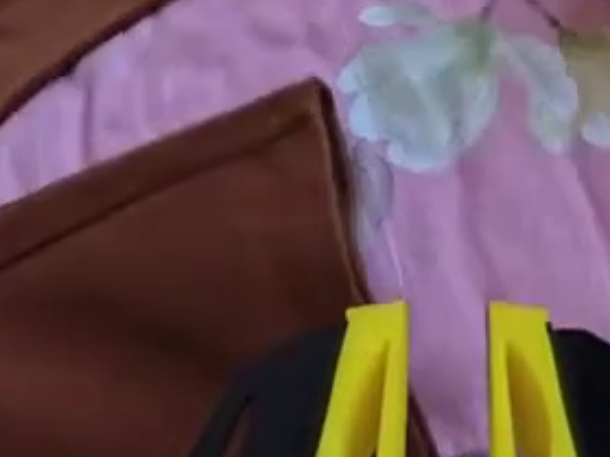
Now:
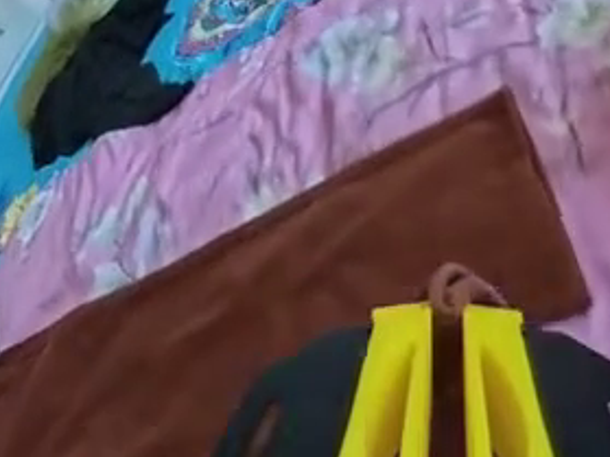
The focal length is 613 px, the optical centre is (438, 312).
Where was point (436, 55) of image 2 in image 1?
out of view
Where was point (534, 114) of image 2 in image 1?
out of view
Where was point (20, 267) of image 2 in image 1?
out of view
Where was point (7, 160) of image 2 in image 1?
out of view
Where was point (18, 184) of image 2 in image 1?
out of view
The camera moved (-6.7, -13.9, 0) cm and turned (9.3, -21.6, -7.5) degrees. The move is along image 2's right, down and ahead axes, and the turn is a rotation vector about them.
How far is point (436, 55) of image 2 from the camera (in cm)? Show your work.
Same point in image 1: out of view, so can't triangulate
Depth: about 51.0 cm
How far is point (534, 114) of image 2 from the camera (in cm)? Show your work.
Same point in image 1: out of view, so can't triangulate
Depth: about 43.5 cm
